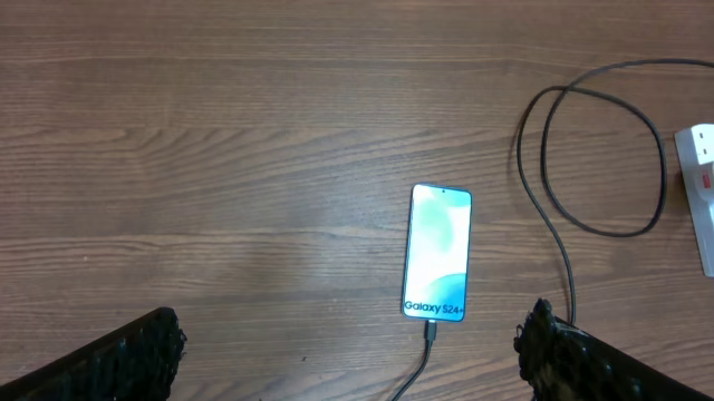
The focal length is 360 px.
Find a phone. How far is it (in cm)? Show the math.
Location: (440, 218)
Endpoints: (432, 318), (443, 187)
Span in the image = √((443 − 432)² + (318 − 187)²) = 131 px
Actual span ≈ 15.6 cm
Depth = focal length × actual span / span in the image = 360 × 15.6 / 131 = 42.9 cm
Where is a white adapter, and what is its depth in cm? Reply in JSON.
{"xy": [695, 138], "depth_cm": 48.7}
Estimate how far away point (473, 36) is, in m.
0.494
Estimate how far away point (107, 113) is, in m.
0.415
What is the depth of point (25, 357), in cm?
36.7
